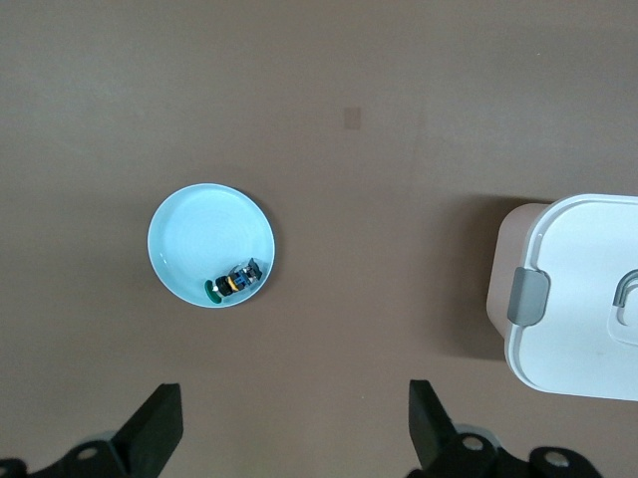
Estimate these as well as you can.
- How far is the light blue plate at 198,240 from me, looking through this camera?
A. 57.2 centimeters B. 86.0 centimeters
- A. 57.2 centimeters
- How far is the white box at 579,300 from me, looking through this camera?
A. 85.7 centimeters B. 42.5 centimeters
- B. 42.5 centimeters
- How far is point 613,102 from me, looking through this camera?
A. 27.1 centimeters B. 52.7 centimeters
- B. 52.7 centimeters
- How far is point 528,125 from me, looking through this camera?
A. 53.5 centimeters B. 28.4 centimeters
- A. 53.5 centimeters
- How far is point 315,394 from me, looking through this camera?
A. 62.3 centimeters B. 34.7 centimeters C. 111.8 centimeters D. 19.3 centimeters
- A. 62.3 centimeters
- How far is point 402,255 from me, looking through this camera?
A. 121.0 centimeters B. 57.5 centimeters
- B. 57.5 centimeters
